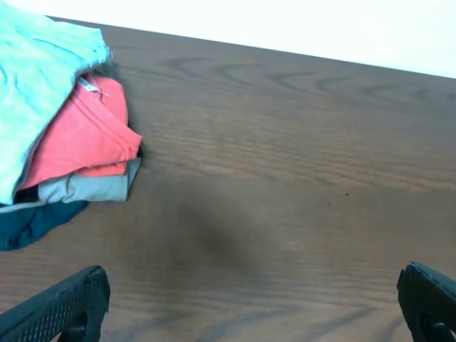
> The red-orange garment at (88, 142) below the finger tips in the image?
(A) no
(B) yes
A
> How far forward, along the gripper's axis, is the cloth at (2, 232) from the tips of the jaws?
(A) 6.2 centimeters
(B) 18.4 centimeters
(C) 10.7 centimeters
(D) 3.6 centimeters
B
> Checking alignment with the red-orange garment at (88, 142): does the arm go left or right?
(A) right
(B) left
B
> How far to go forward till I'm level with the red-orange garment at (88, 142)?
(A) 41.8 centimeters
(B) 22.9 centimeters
B
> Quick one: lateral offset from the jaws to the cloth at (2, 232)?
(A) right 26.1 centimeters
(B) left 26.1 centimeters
B
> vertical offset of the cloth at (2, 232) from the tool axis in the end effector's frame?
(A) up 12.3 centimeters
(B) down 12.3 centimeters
B
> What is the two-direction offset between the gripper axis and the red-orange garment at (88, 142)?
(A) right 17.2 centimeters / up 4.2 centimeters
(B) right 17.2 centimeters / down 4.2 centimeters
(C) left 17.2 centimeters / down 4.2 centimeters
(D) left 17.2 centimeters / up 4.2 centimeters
C
